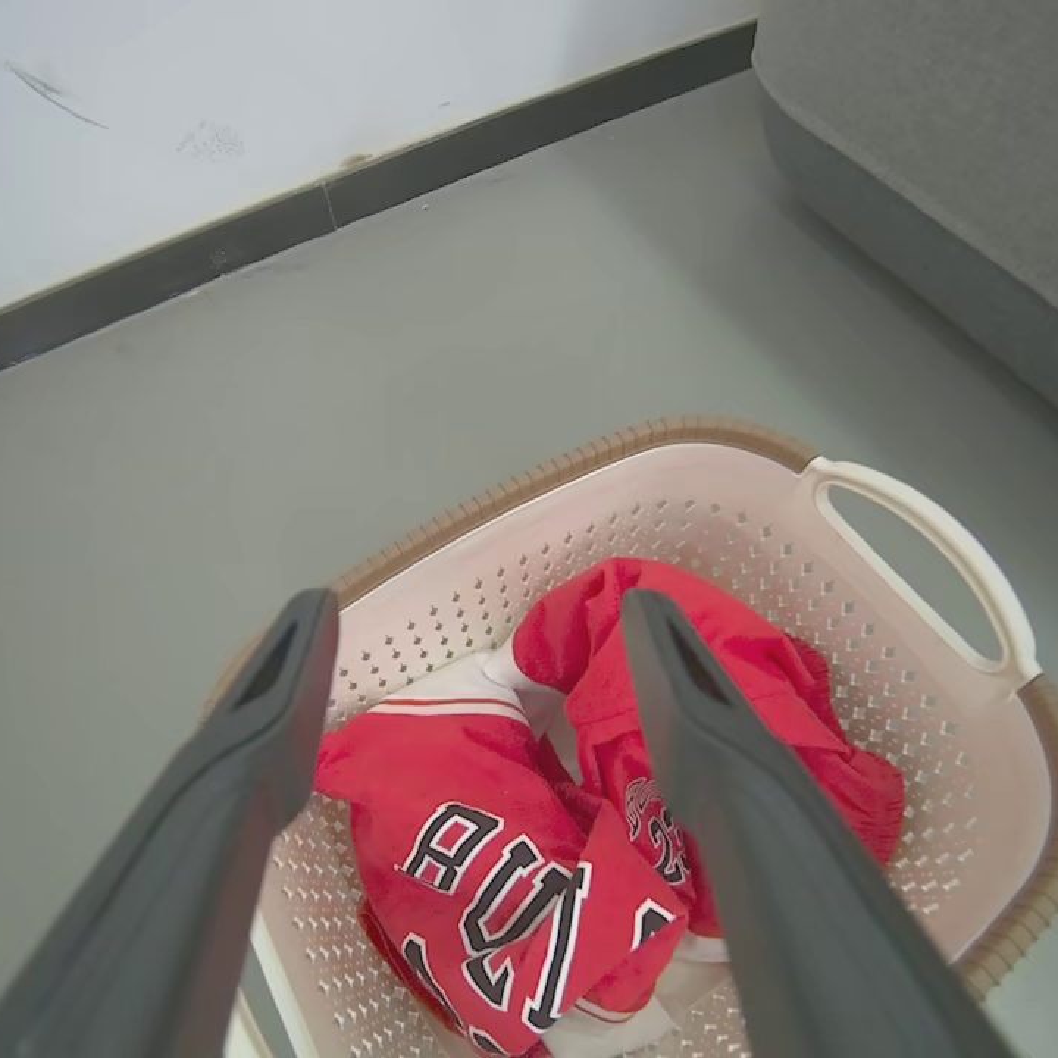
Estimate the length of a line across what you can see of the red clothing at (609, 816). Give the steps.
True span ≈ 18.2 cm
Opposite edges: (497, 649), (707, 962)
Apparent span = √((707 - 497)² + (962 - 649)²) = 377 px
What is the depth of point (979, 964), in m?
0.22
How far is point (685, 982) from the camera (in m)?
0.34
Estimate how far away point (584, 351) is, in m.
0.57
